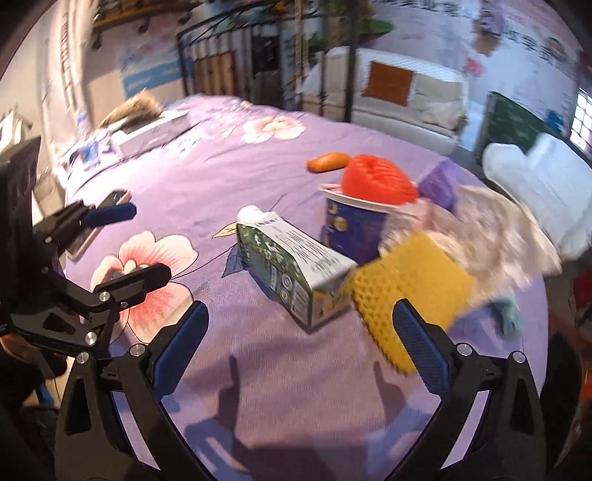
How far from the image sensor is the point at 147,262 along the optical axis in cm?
22.8

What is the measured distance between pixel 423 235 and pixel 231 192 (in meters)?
0.265

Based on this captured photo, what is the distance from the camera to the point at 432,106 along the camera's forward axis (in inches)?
43.30

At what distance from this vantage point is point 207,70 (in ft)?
3.342

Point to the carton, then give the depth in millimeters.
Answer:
(292, 268), 161 millimeters

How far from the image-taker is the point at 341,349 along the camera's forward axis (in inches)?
6.64

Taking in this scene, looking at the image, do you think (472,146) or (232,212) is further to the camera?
(472,146)

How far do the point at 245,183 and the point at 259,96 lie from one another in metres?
1.007

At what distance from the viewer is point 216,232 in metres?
0.267

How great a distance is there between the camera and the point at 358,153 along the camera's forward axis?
39.1cm

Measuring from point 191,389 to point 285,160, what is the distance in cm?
36.5

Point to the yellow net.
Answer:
(407,292)

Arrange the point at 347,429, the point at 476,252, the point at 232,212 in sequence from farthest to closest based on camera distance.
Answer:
the point at 232,212 > the point at 476,252 > the point at 347,429

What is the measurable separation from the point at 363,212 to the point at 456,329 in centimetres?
15.2

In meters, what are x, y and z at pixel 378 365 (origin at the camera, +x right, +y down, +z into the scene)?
(0.063, 0.102, 0.156)

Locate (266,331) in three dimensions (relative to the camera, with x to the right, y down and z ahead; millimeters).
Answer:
(-28, 79, 182)

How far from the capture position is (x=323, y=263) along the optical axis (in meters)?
0.164

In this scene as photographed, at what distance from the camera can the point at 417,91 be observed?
4.165 feet
